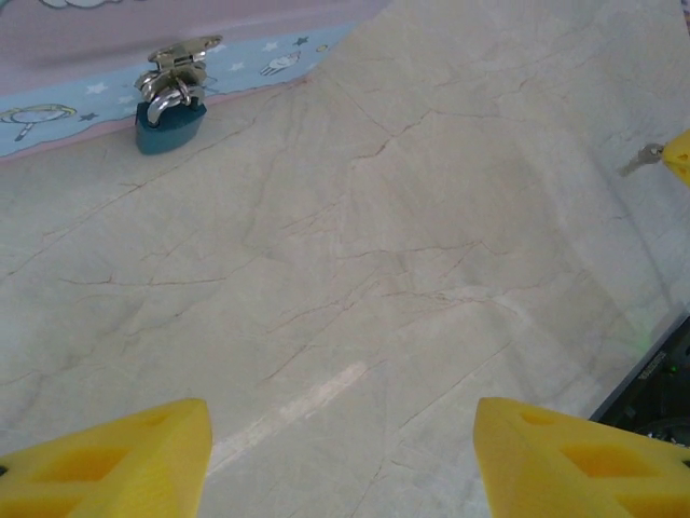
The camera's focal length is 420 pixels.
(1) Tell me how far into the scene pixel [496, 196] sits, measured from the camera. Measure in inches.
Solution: 10.9in
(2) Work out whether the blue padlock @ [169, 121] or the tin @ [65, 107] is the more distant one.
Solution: The blue padlock
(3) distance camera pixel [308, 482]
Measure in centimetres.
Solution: 19.9cm
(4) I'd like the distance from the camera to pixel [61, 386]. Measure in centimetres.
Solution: 15.3cm
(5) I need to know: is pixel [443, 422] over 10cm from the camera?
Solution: Yes
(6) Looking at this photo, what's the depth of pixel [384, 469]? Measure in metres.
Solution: 0.221m
